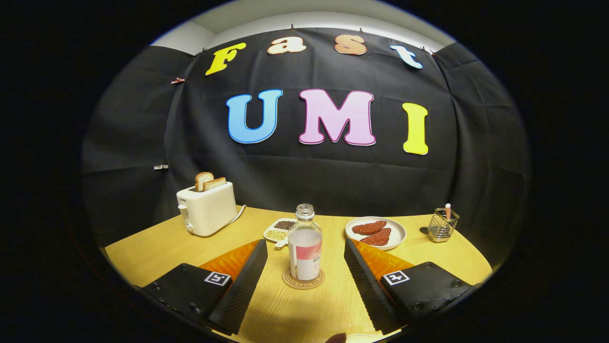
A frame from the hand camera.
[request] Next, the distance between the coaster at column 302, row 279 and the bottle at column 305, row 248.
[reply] Just about 10.9 cm.
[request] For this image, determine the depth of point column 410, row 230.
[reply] I'd estimate 43.9 cm.
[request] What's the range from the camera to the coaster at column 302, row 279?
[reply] Looks like 23.9 cm.
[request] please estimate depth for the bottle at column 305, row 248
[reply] Estimated at 20.9 cm.
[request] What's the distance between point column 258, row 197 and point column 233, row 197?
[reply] Around 25.0 cm, point to point.
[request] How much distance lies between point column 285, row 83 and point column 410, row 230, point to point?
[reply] They're about 92.7 cm apart.
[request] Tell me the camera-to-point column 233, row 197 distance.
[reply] Roughly 54.7 cm.
